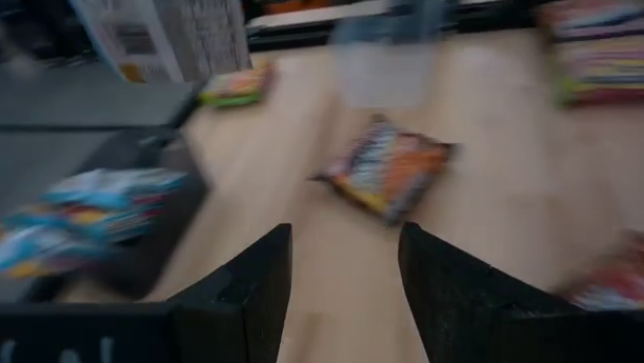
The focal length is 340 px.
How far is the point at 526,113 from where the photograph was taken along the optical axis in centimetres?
42.7

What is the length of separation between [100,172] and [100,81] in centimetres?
318.5

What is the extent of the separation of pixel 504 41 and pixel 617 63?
0.592 feet

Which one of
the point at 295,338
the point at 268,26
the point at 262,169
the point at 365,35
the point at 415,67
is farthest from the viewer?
the point at 268,26

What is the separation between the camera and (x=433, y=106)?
18.70 inches

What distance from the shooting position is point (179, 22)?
0.242 meters

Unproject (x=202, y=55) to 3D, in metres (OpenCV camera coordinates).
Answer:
(-0.092, -0.097, 0.262)

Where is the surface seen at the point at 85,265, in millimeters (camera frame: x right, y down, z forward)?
(-208, 74, 296)

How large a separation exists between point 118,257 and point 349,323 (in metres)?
0.223

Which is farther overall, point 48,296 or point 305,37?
point 305,37

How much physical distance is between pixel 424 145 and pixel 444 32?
1.045 ft

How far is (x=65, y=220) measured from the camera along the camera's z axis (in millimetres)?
313

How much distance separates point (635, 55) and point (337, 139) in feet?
1.202

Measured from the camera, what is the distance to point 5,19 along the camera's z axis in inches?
121.59

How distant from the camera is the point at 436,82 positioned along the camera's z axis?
20.09 inches

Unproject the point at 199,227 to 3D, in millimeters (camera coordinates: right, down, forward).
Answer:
(-147, 56, 408)

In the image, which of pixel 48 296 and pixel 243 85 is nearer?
pixel 48 296

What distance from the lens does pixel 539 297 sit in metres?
0.062

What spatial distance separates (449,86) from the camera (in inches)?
19.56

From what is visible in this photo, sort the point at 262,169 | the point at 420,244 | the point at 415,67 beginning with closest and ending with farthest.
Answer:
the point at 420,244
the point at 262,169
the point at 415,67

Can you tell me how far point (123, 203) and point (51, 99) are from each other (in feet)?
11.122

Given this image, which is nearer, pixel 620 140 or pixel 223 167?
pixel 620 140

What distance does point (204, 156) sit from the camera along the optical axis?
1.658ft
